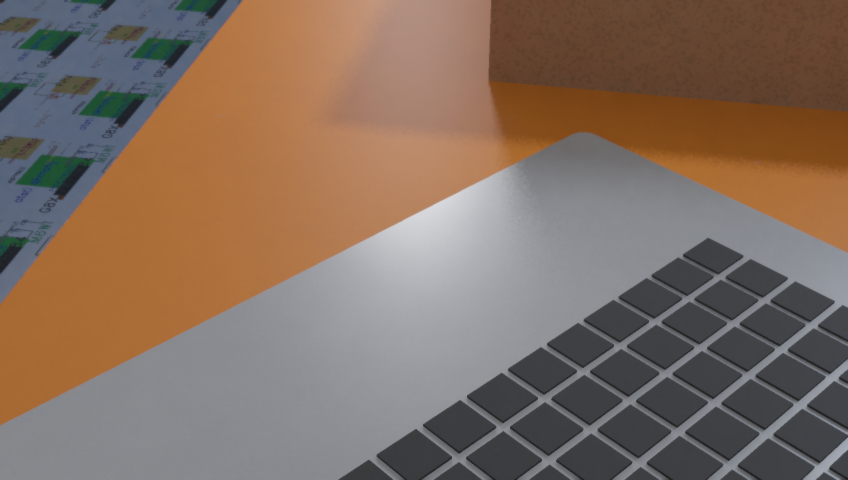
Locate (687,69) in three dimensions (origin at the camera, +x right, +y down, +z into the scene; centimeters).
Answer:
(12.8, -8.3, 54.2)

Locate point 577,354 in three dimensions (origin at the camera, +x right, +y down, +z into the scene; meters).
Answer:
(0.051, 0.038, 0.372)

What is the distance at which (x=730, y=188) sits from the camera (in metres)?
0.481

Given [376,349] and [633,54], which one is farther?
[633,54]

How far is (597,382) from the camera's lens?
0.362 metres

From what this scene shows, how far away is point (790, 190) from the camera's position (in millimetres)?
480

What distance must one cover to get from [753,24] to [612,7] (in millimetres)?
66

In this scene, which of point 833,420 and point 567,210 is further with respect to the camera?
point 567,210

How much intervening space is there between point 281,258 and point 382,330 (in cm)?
7.4

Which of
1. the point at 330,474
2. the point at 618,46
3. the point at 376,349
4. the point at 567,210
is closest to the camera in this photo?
the point at 330,474

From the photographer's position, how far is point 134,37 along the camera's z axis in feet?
8.502

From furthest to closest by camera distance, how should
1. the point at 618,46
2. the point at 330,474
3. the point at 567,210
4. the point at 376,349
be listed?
the point at 618,46
the point at 567,210
the point at 376,349
the point at 330,474

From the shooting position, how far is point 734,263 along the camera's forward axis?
1.364 ft

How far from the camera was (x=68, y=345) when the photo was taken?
396 millimetres

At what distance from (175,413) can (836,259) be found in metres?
0.247

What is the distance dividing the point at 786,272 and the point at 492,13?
20.7cm

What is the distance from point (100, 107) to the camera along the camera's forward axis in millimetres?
2309

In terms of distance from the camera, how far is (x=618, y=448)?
338 millimetres

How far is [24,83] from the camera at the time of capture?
239.9 cm

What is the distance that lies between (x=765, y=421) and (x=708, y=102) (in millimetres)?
238

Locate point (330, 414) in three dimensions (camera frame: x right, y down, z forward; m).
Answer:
(-0.029, 0.055, 0.350)

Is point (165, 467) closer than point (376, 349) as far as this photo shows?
Yes

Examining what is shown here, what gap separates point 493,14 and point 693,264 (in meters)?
0.188
